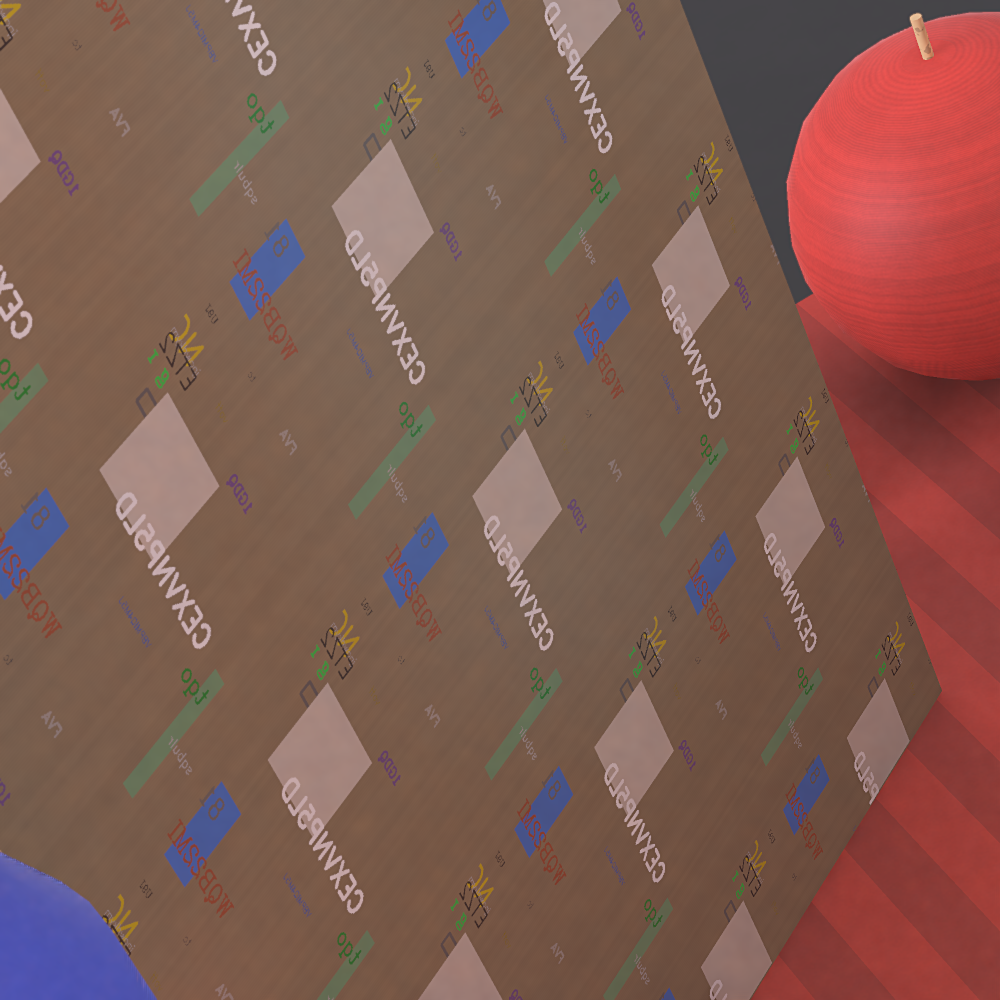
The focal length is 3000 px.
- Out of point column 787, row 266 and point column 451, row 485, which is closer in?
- Point column 451, row 485 is nearer.
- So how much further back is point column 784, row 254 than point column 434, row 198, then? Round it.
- 1.74 meters, approximately.
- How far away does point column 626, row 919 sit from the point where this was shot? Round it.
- That's 0.53 meters.
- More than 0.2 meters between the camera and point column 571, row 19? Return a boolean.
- true
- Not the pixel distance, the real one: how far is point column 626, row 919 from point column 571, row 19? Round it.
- I get 0.16 meters.
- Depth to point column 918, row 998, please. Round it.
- Around 0.55 meters.
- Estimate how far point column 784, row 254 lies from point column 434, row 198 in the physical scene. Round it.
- About 1.76 meters.
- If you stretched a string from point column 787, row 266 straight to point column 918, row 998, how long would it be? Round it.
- Estimated: 1.66 meters.
